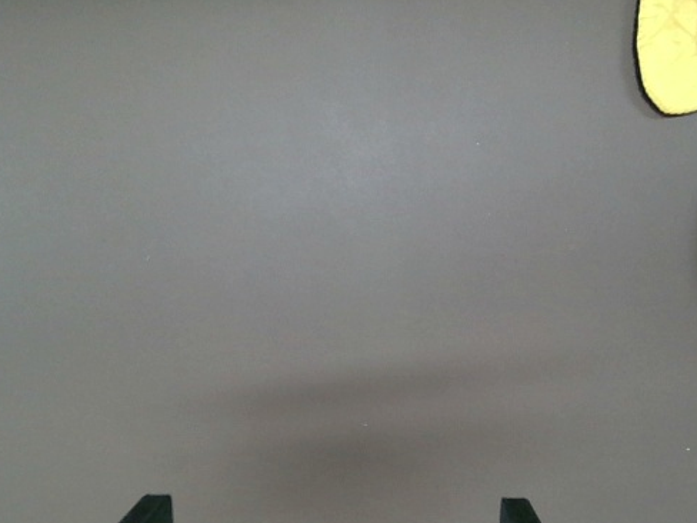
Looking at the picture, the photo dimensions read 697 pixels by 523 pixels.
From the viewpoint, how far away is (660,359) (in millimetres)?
584

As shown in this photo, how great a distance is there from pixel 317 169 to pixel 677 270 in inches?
15.83

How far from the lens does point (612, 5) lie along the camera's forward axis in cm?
57.2

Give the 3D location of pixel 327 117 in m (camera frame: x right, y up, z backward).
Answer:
(-0.021, 0.149, -0.589)

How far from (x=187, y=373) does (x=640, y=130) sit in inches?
21.63

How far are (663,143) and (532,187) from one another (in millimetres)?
146

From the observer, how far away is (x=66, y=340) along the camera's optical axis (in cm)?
61.2

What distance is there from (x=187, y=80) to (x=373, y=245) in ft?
0.844

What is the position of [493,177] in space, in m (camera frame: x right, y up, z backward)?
(0.153, 0.088, -0.585)

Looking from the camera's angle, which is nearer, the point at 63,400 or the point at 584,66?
the point at 584,66

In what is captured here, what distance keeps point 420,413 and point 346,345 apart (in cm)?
11.2

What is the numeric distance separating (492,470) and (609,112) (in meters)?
0.407

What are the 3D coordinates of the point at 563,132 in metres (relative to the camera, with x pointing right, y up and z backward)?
(0.226, 0.135, -0.580)

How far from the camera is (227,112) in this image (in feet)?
1.948

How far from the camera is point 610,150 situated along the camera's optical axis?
578 mm

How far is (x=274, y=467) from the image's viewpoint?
1.987ft

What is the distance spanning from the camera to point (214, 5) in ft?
1.937

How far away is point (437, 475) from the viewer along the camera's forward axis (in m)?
0.599

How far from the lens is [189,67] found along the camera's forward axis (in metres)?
0.594
